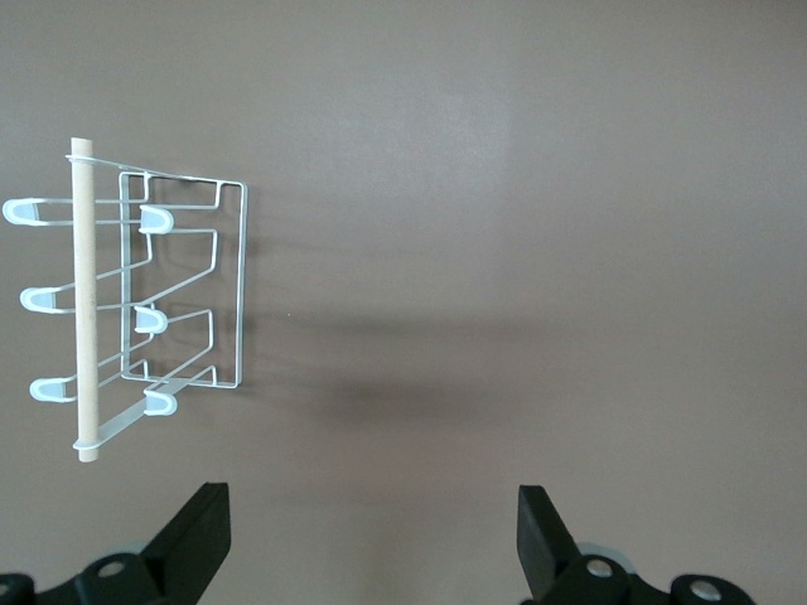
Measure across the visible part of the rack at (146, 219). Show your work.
Real span: about 20.5 cm
Edges: (21, 297), (243, 305)
Span in pixels = sqrt((243 - 21)^2 + (305 - 297)^2) = 222 px
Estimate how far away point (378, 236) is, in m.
0.526
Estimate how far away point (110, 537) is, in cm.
59.8
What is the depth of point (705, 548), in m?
0.590
